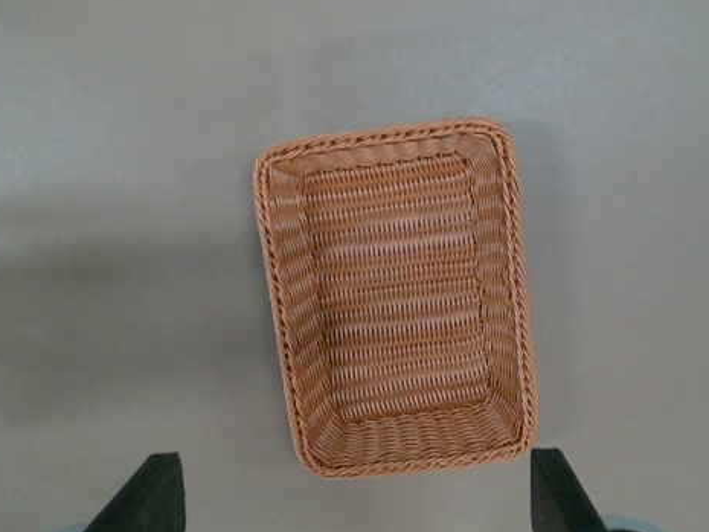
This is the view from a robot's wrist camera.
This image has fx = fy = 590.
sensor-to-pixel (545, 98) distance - 56.4 cm
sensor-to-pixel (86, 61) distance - 60.0 cm
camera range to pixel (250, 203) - 61.2 cm
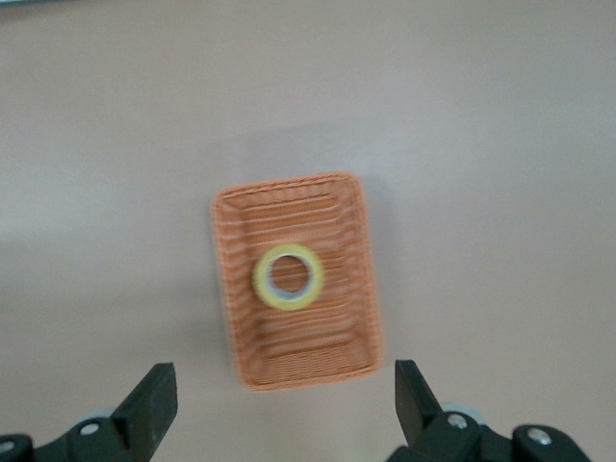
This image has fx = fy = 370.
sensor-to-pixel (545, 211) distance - 64.9 cm
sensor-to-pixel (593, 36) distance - 62.9 cm
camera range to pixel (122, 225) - 64.9 cm
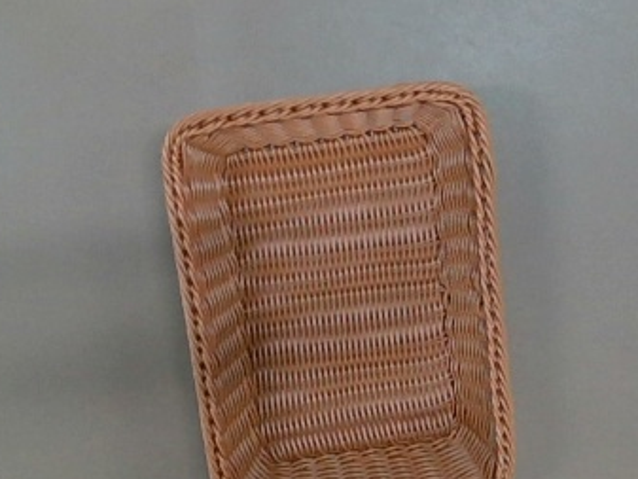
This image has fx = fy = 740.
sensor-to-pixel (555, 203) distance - 59.3 cm
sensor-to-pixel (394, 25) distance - 57.8 cm
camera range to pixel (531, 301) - 60.7 cm
